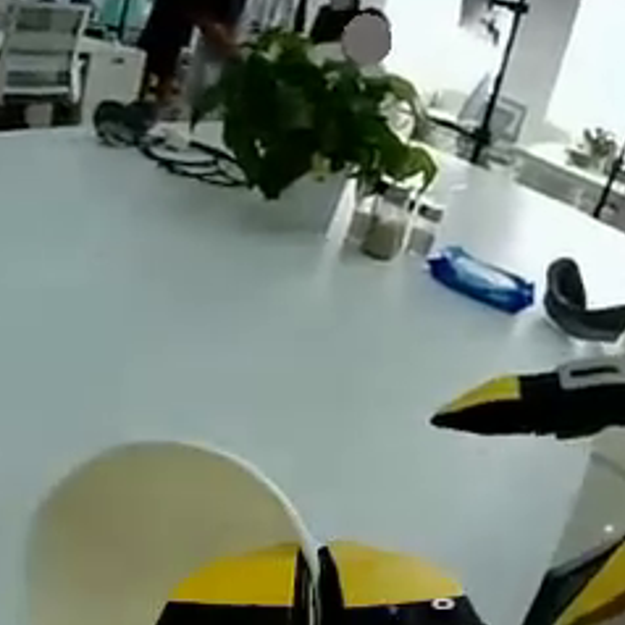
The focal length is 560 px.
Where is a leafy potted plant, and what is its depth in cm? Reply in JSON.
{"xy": [313, 124], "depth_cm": 76.9}
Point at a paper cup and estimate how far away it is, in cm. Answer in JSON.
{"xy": [145, 513], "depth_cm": 11.2}
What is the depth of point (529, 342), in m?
0.737
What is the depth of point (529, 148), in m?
3.686
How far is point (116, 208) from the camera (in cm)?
80.2
